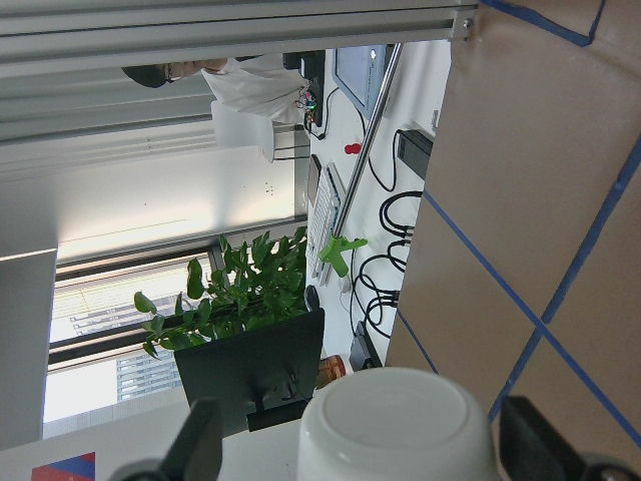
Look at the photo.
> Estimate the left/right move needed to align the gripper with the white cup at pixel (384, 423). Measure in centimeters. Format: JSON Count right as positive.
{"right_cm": 0.9}
